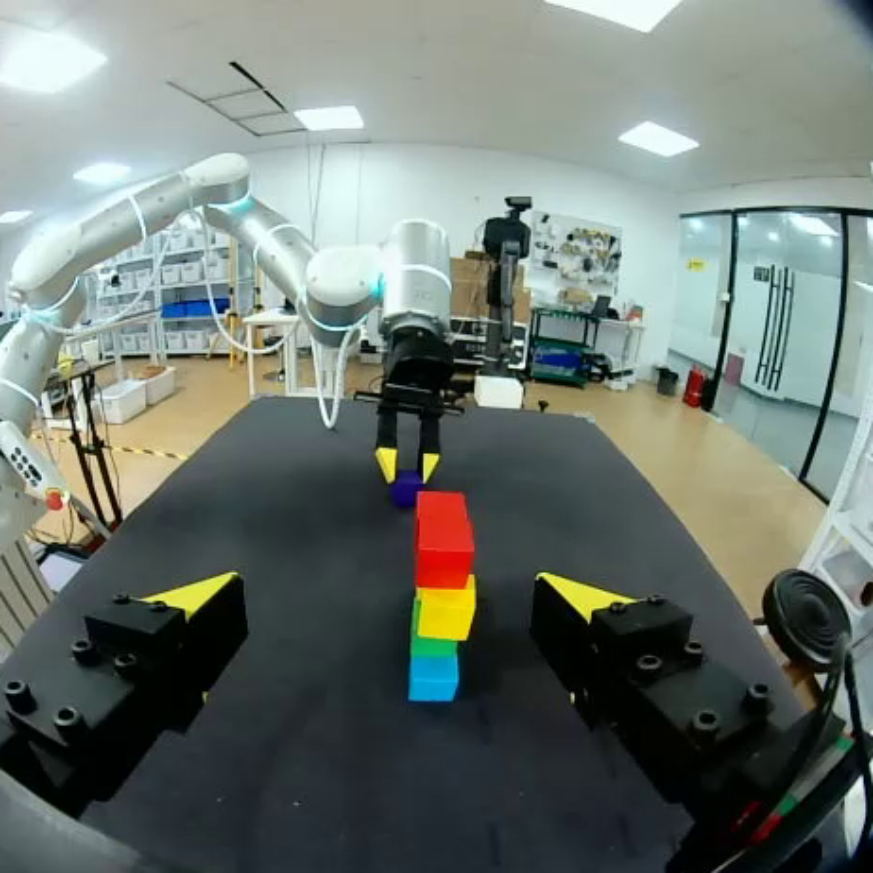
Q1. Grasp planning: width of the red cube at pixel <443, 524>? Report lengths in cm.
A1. 3.2 centimeters.

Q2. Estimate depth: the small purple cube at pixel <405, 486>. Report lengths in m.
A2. 0.448 meters.

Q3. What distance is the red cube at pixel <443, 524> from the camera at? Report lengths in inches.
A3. 9.0 inches.

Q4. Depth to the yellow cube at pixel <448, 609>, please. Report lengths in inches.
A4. 8.2 inches.

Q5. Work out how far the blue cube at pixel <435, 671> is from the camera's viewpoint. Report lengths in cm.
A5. 22.3 centimeters.

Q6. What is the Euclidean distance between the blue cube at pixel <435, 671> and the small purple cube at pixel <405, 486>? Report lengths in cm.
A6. 24.5 centimeters.

